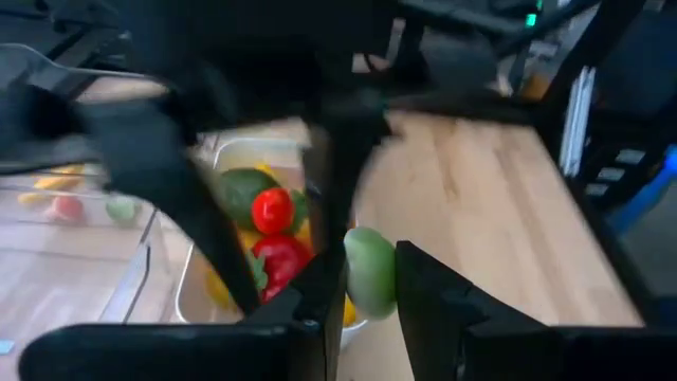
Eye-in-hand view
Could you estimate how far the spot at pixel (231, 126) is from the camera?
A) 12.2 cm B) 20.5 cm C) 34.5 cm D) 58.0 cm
A
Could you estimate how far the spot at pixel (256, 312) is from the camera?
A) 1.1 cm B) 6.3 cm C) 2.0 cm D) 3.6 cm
B
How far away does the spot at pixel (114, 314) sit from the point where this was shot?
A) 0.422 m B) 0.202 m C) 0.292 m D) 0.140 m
C
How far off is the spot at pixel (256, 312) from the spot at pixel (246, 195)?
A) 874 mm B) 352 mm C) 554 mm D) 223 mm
D
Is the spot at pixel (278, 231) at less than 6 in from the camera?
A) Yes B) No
B
